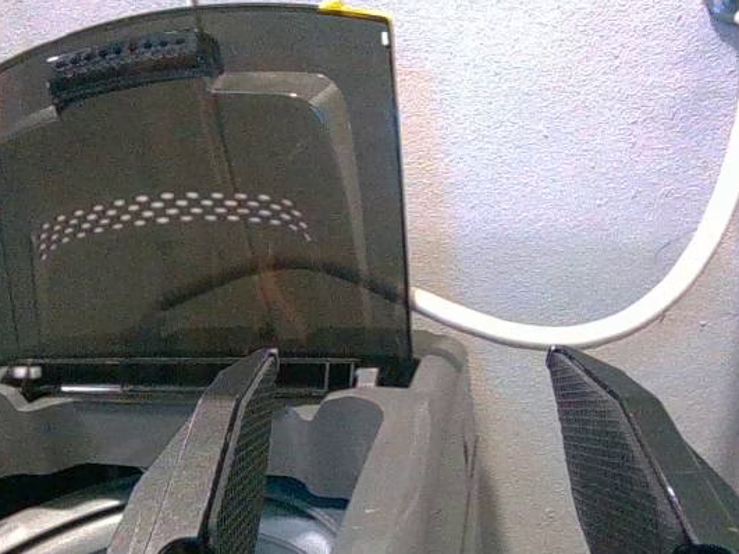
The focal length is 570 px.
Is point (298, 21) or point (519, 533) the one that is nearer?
point (298, 21)

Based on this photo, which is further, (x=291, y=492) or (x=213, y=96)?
(x=291, y=492)

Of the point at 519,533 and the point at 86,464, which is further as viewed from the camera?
the point at 519,533

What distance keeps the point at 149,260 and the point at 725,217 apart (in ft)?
1.46

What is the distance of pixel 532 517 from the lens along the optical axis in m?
0.60

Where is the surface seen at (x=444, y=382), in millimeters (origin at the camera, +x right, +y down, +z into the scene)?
(54, 75, 405)

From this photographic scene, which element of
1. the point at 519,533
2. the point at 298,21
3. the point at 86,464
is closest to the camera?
the point at 298,21

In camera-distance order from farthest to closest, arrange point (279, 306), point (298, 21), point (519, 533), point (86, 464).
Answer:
1. point (519, 533)
2. point (86, 464)
3. point (279, 306)
4. point (298, 21)

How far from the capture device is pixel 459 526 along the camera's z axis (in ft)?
1.09

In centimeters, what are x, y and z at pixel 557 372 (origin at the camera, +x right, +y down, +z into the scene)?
(3.6, 1.8, 10.9)

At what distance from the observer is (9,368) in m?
0.51

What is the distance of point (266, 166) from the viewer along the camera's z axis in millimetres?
432

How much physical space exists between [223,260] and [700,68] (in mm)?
433

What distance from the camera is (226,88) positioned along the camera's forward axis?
1.379ft

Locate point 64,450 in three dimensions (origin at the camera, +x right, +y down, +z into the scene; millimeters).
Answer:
(-275, 156, 493)

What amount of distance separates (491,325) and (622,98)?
0.25 m

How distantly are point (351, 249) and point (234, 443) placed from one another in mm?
352

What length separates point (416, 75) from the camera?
0.54m

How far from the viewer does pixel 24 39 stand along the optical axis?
61.0 cm

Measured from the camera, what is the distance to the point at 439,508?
29.3cm

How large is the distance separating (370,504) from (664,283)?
0.26 m

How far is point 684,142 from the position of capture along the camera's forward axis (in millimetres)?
499

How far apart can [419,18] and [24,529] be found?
590 millimetres
